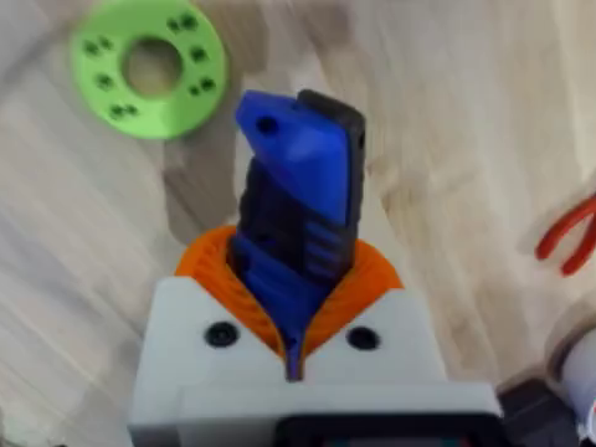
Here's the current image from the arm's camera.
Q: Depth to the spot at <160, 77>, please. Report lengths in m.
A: The camera is 0.287 metres from the spot at <160, 77>.
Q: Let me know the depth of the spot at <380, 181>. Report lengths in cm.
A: About 37.1 centimetres from the camera.
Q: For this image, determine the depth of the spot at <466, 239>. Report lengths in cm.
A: Around 42.6 centimetres.
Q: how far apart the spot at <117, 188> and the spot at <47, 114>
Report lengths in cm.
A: I get 6.3 centimetres.
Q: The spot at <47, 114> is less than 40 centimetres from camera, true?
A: yep
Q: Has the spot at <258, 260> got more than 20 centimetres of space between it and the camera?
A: nope
